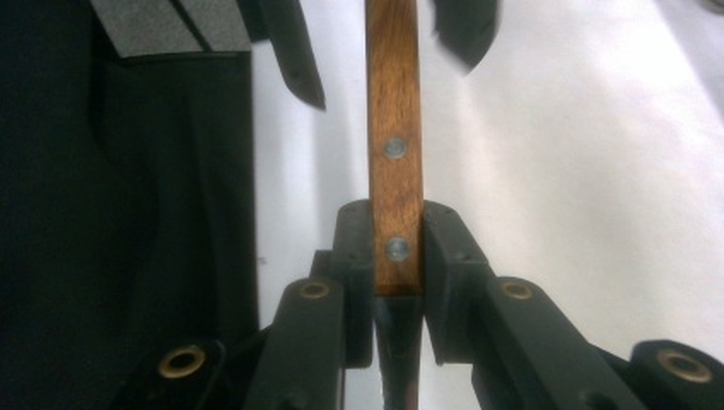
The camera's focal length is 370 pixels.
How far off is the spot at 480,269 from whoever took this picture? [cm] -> The spot at 480,269 sits about 7 cm away.
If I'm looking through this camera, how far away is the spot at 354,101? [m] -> Estimated at 0.17 m.
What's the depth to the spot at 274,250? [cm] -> 15 cm.
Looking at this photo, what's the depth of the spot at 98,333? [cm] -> 15 cm, roughly.
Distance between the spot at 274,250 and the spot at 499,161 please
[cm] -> 10 cm
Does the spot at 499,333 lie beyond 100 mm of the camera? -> no
